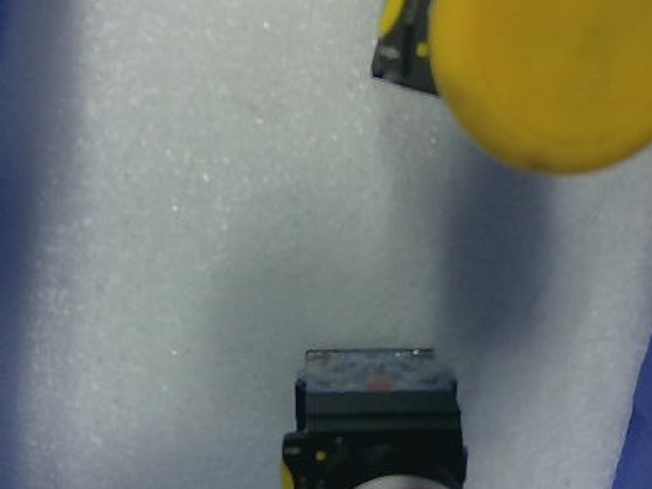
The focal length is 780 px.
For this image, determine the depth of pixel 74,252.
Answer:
I'd say 18.5 cm.
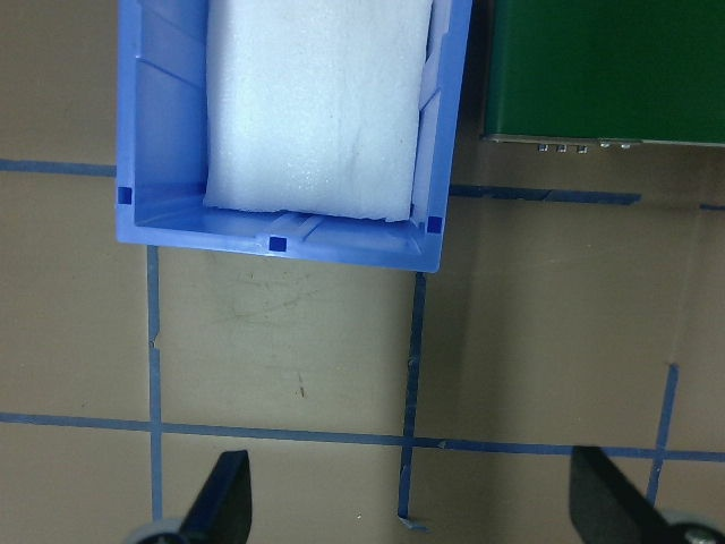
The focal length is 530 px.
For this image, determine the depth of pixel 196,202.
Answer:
I'd say 41.2 cm.
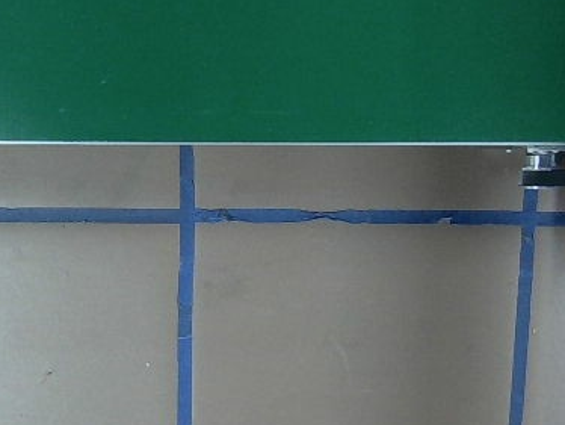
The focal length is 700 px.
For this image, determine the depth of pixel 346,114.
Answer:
I'd say 40.7 cm.
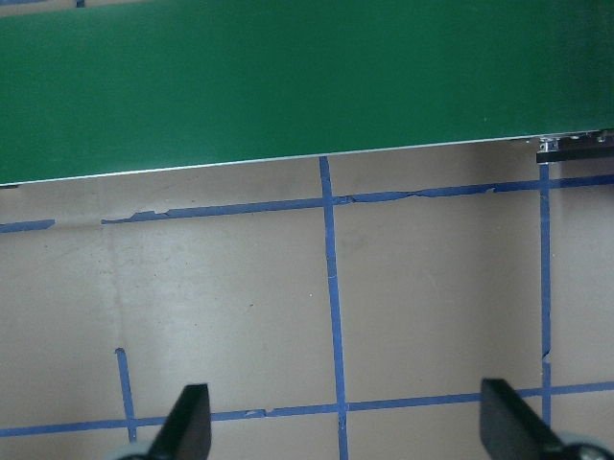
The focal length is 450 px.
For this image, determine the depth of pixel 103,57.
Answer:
I'd say 40.1 cm.
